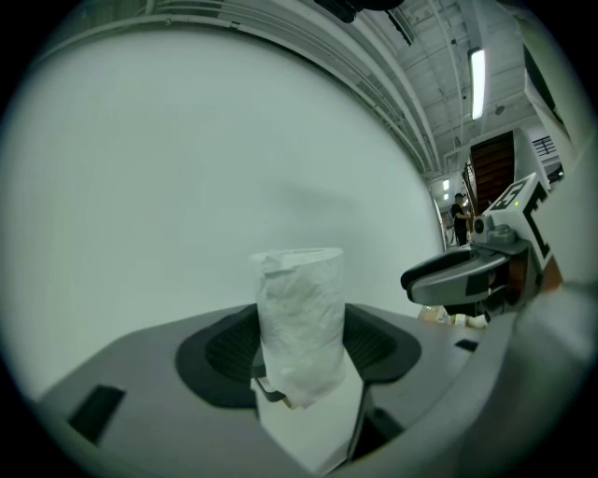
The photo places the spot at pixel [416, 166] at a depth of 2066 mm.
The distance between the lens and the spot at pixel [339, 194] is 400 mm.
Between the spot at pixel [177, 274] and the spot at pixel [391, 249], the one lying at greater depth is the spot at pixel [391, 249].
distance from the spot at pixel [177, 274] to the spot at pixel [198, 192] is roughly 131 mm
The distance from the camera to the spot at pixel [198, 192] is 196 mm.
From the lens, the spot at pixel [227, 148] is about 234 mm away.
The spot at pixel [176, 228] appears at a camera distance of 171 mm.
